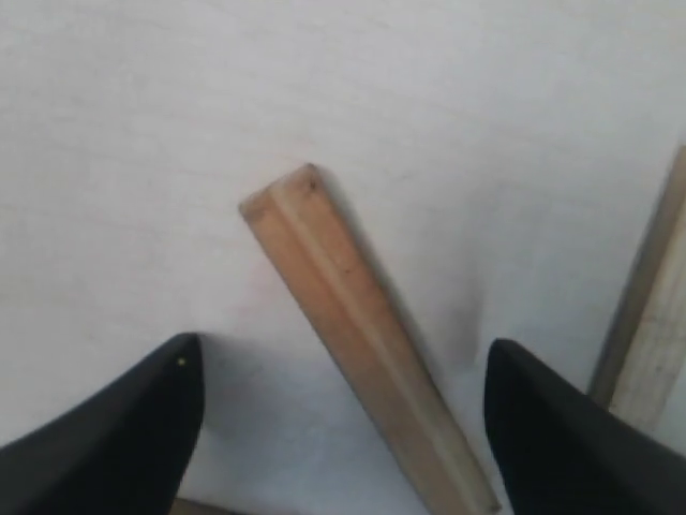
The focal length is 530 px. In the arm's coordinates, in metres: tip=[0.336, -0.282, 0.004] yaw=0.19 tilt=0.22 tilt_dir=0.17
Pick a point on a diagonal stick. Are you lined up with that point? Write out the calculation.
Diagonal stick: at (359, 334)
Going straight down, the gripper lands at: (342, 360)
Gap right in the image ≈ 0.004 m
Gap up in the image ≈ 0.006 m
Image right, in the arm's axes = (cos(yaw), sin(yaw)) = (cos(0.19), sin(0.19)) = (0.982, 0.189)
Image up, in the arm's axes = (-sin(yaw), cos(yaw)) = (-0.189, 0.982)
Move = gap right * image right + gap up * image up = 0.004 * (0.982, 0.189) + 0.006 * (-0.189, 0.982) = (0.003, 0.007) m
Target = tip + move = (0.336, -0.282) + (0.003, 0.007) = (0.339, -0.275) m
Distance to move = sqrt(0.003^2 + 0.007^2) = 0.008 m
Lined up (within 0.02 m)? 0.008 < 0.02, so yes
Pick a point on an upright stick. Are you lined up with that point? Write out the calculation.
Upright stick: at (649, 343)
Going straight down, the gripper lands at: (342, 360)
Gap right in the image ≈ 0.087 m
Gap up in the image ≈ -0.009 m (measured parallel to the ground, though from here the point appears above the landing spot)
Image right, in the arm's axes = (cos(yaw), sin(yaw)) = (cos(0.19), sin(0.19)) = (0.982, 0.189)
Image up, in the arm's axes = (-sin(yaw), cos(yaw)) = (-0.189, 0.982)
Move = gap right * image right + gap up * image up = 0.087 * (0.982, 0.189) + (-0.009) * (-0.189, 0.982) = (0.087, 0.008) m
Target = tip + move = (0.336, -0.282) + (0.087, 0.008) = (0.423, -0.274) m
Distance to move = sqrt(0.087^2 + 0.008^2) = 0.087 m
Lined up (within 0.02 m)? 0.087 >= 0.02, so no
